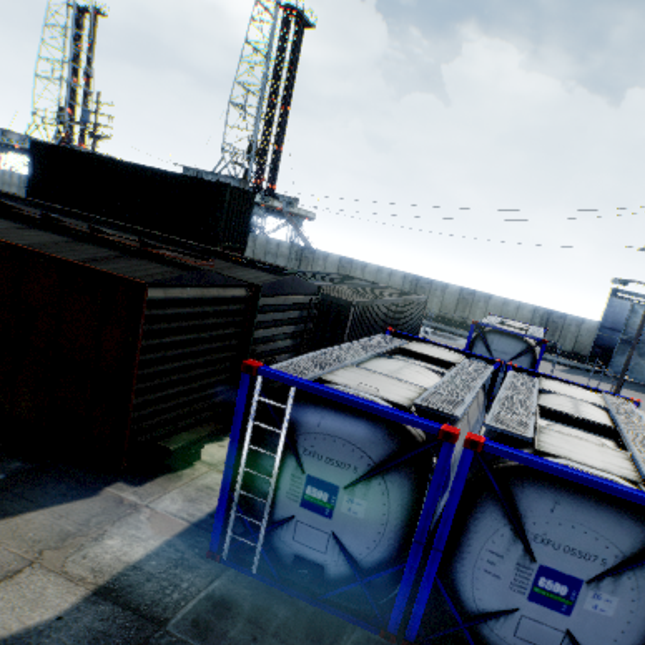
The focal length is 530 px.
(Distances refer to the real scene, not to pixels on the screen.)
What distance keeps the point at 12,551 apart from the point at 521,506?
6.55 metres

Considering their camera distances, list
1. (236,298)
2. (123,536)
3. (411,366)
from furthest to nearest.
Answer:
(236,298) → (411,366) → (123,536)

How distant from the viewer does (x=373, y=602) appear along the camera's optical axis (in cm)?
662

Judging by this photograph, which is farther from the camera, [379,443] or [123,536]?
[123,536]

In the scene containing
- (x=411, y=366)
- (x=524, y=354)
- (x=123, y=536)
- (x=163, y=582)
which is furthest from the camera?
(x=524, y=354)

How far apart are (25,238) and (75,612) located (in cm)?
652

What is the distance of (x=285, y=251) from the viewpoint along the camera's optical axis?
50066 millimetres

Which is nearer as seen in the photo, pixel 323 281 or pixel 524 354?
pixel 524 354

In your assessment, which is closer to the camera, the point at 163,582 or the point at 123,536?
the point at 163,582

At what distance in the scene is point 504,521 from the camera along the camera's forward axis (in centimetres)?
598

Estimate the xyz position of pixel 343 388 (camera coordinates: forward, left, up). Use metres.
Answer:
(7.13, -0.30, -0.91)

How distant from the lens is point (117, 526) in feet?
26.0

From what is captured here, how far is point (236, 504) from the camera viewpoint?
7312 millimetres

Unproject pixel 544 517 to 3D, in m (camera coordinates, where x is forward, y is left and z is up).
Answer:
(5.79, -2.58, -2.27)

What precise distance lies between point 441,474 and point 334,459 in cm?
139

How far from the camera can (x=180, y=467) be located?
10.2 metres

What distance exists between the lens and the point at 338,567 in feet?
22.6

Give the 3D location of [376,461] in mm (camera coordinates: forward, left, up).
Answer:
(6581, -700, -1786)

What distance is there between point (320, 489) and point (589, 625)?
11.7 feet

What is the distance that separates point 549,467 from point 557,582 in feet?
4.53

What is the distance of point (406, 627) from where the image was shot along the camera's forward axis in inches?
269

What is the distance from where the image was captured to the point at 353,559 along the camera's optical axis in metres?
6.75

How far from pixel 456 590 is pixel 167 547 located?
420cm
